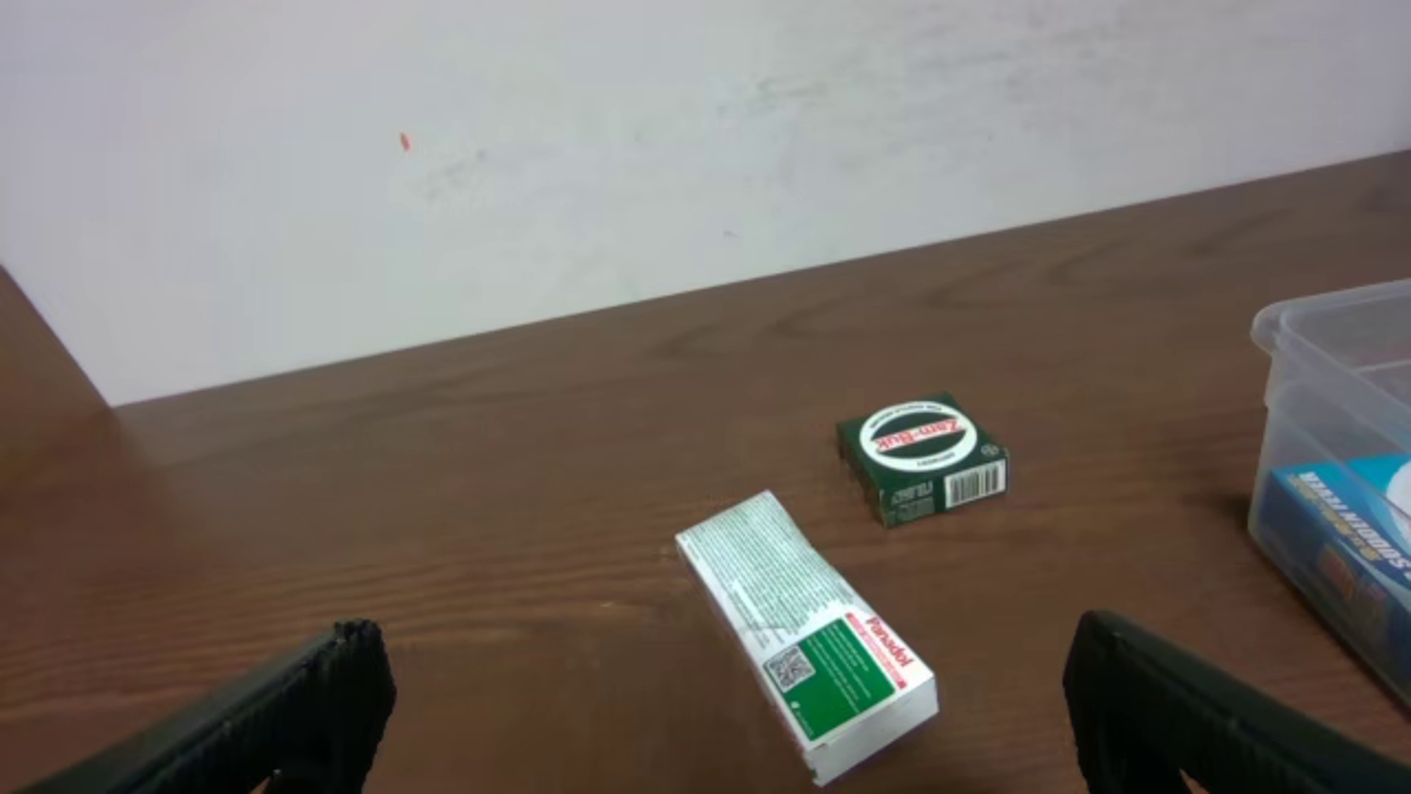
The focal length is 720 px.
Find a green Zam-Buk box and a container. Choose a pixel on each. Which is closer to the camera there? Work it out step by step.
Green Zam-Buk box: at (929, 462), depth ≈ 33.5 cm
Container: at (1330, 526), depth ≈ 24.5 cm
Compare the depths: 24.5 < 33.5
Answer: container
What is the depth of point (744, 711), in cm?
27.2
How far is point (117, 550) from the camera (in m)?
0.449
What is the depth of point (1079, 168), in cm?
57.1
